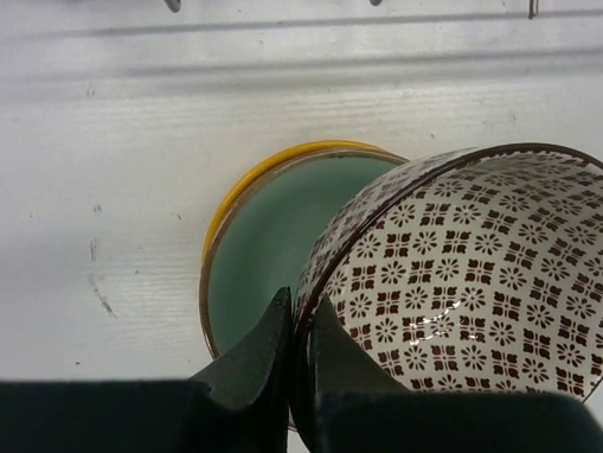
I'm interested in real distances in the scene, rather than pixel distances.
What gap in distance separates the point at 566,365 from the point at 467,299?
41 mm

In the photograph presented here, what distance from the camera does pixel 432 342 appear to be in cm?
16.4

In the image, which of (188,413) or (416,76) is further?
(416,76)

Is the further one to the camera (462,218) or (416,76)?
(416,76)

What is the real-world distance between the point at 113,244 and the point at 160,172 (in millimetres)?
47

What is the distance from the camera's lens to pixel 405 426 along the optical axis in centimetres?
3.4

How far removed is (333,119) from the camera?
10.07 inches

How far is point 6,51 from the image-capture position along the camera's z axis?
0.241 meters

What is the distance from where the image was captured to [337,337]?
0.337ft

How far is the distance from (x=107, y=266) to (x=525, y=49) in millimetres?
264

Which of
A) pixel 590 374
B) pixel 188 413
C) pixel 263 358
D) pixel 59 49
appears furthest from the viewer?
pixel 59 49

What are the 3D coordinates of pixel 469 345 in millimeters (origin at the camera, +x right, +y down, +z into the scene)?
(62, 44, 165)

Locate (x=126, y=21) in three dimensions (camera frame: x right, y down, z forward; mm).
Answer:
(-89, -104, 242)

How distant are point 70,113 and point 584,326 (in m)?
0.254

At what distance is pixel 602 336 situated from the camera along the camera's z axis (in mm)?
151

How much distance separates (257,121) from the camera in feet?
0.831

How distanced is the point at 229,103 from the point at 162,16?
54 millimetres

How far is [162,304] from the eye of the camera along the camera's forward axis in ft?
0.856

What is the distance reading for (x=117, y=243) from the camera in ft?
0.838

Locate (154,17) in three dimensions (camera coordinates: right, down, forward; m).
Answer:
(-0.075, -0.106, 0.243)

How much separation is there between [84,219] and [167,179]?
49 millimetres

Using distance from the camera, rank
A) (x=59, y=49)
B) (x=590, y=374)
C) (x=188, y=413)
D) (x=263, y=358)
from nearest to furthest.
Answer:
1. (x=188, y=413)
2. (x=263, y=358)
3. (x=590, y=374)
4. (x=59, y=49)

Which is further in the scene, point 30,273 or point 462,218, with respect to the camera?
point 30,273
